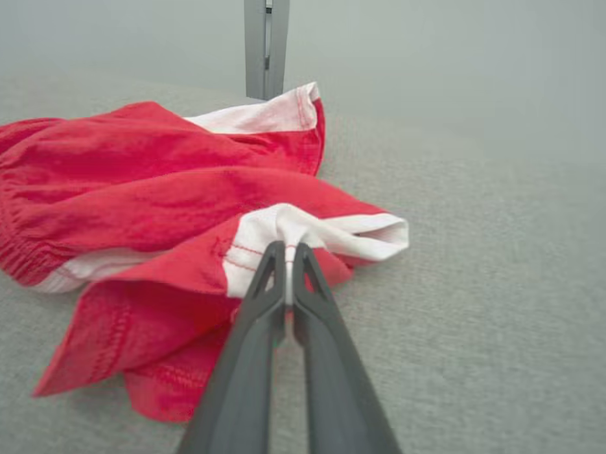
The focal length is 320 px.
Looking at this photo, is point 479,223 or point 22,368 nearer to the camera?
point 22,368

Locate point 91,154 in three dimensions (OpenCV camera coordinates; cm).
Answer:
(-12.2, -4.2, 17.5)

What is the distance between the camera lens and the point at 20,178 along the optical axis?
15.8cm

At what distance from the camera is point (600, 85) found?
1.734ft

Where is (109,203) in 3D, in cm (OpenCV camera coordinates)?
(-9.1, -1.1, 14.3)

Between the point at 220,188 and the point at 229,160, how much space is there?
4.8 cm

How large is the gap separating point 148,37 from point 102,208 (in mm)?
612

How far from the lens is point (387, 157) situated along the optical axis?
292 mm

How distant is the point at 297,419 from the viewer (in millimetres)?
127

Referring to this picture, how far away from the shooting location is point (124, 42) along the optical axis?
0.603m

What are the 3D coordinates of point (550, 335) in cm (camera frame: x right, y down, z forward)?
(12.9, 5.6, 17.5)

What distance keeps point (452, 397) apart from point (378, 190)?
0.480 feet

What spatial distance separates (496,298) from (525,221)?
0.306 feet

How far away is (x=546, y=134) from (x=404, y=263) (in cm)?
57.3

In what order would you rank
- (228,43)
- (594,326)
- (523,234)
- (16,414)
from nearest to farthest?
(16,414), (594,326), (523,234), (228,43)

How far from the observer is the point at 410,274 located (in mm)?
189

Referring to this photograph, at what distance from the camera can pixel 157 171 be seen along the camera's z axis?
0.621 ft

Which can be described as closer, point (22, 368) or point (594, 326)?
point (22, 368)

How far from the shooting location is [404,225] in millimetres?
174

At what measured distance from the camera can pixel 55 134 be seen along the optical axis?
0.173 metres

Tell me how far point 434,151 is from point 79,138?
0.290m

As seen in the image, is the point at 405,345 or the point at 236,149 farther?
the point at 236,149

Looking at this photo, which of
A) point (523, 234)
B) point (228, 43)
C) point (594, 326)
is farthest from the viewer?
point (228, 43)
